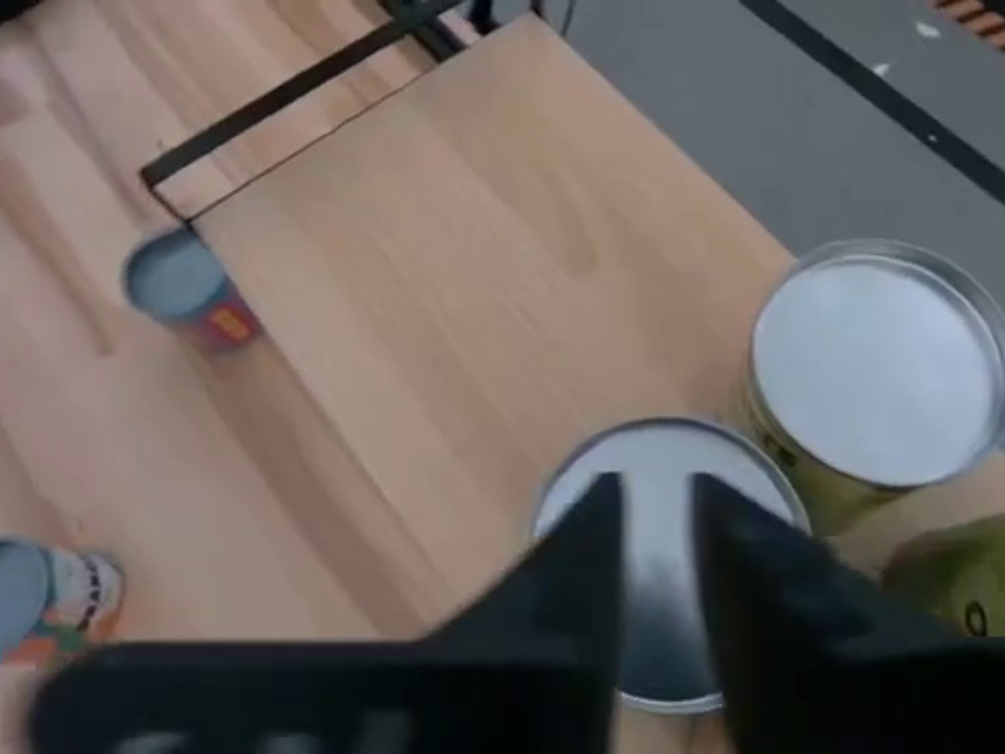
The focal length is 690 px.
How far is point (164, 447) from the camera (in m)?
0.43
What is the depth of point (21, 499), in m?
0.42
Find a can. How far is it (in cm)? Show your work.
Location: (26, 593)
Edge pixels: (29, 541), (29, 660)
Size in pixels = 660 - 541 = 119 px
Actual size ≈ 6.1 cm
Distance = focal length * actual size / size in pixels = 690 * 6.1 / 119 = 35.4 cm
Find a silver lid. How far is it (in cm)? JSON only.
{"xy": [658, 451], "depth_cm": 17.0}
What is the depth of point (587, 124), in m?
0.33
